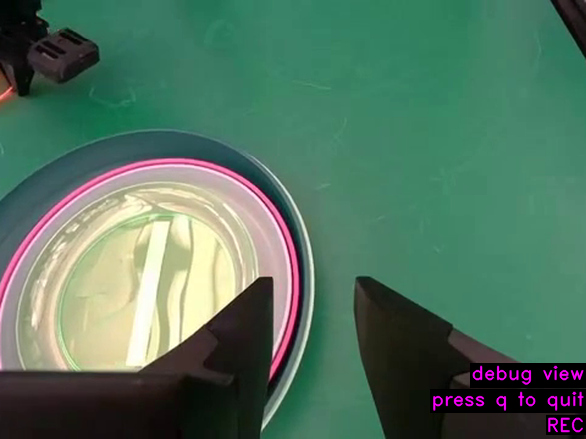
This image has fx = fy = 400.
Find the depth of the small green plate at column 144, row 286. around 267 mm
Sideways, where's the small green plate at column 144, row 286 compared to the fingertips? 99 mm to the left
